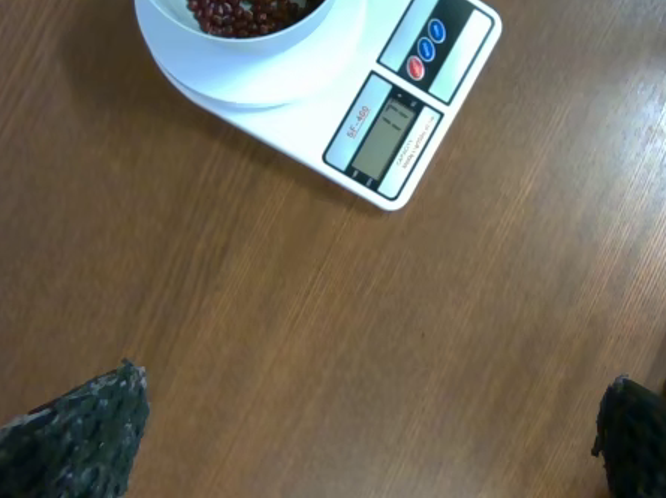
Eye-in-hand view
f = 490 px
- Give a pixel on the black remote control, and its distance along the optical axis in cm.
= no black remote control in this image
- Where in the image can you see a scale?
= x=403, y=94
